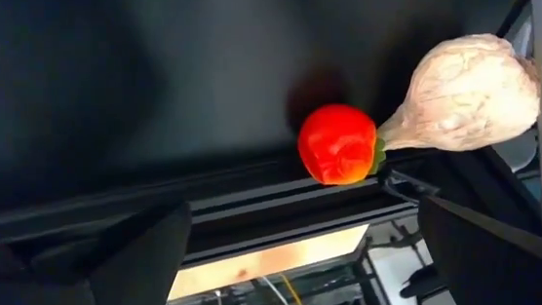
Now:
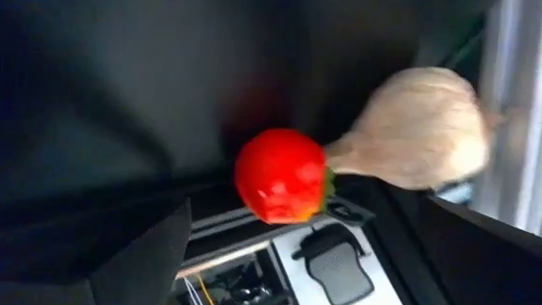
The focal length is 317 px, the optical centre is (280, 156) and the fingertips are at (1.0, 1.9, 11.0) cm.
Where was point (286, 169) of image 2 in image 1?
[336, 132]
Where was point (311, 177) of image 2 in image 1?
[359, 140]
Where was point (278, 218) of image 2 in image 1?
[331, 177]
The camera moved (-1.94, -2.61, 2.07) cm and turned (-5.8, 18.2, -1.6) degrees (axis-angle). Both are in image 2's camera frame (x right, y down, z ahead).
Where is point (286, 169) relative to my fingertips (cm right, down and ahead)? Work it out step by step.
Match in image 1: (336, 132)
Lens distortion: small
Without the rotation = (336, 132) rotated by (5.8, -18.2, 1.6) degrees = (236, 99)
Parallax in y = 99 - 169 = -70 px
Pixels from centre = 99 - 156 = -57 px
Depth = (focal length * move down - pixels from centre * move ahead) / parallax = (317 * (-2.61) - (-57) * 2.07) / (-70) = (-827.37 - (-117.99)) / (-70) = -709.38 / (-70) = 10.1 cm
Right of the camera = (x - centre x) * depth / focal length = (286 - 280) * 10.1 / 317 = 0.2 cm
Down from the camera = (y - centre y) * depth / focal length = (169 - 156) * 10.1 / 317 = 0.4 cm
From the fingertips = (right, down, depth) - fingertips = (0.2, 0.4, 10.1) - (1.0, 1.9, 11.0) = (-0.8, -1.5, -0.9) cm
Is that point where the fingertips would close? maybe
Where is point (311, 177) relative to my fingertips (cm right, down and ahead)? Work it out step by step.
Match in image 1: (359, 140)
Lens distortion: small
Without the rotation = (359, 140) rotated by (5.8, -18.2, 1.6) degrees = (258, 109)
Parallax in y = 109 - 177 = -68 px
Pixels from centre = 109 - 156 = -47 px
Depth = (focal length * move down - pixels from centre * move ahead) / parallax = (317 * (-2.61) - (-47) * 2.07) / (-68) = (-827.37 - (-97.29)) / (-68) = -730.08 / (-68) = 10.7 cm
Right of the camera = (x - centre x) * depth / focal length = (311 - 280) * 10.7 / 317 = 1.0 cm
Down from the camera = (y - centre y) * depth / focal length = (177 - 156) * 10.7 / 317 = 0.7 cm
From the fingertips = (right, down, depth) - fingertips = (1.0, 0.7, 10.7) - (1.0, 1.9, 11.0) = (0.0, -1.2, -0.3) cm
Is that point where the fingertips would close? maybe
